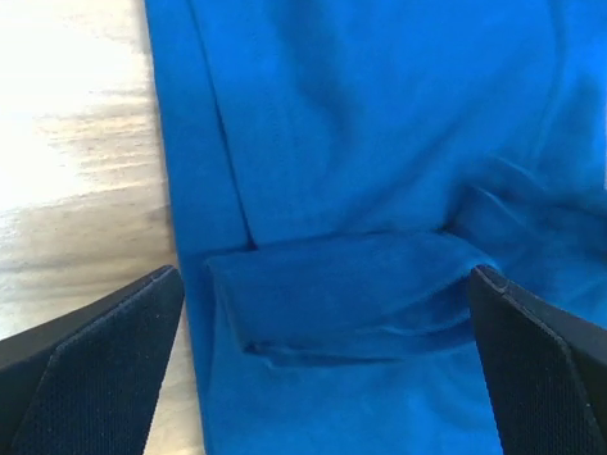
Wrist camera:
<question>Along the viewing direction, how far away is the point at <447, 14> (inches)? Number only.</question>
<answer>8.1</answer>
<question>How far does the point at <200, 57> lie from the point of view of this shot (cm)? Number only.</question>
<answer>18.0</answer>
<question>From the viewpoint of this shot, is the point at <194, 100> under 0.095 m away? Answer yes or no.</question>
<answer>no</answer>
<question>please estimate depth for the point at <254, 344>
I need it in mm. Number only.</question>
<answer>167</answer>
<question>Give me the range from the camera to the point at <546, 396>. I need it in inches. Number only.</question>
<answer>3.6</answer>
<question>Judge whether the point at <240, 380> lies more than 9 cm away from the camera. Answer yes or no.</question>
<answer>yes</answer>
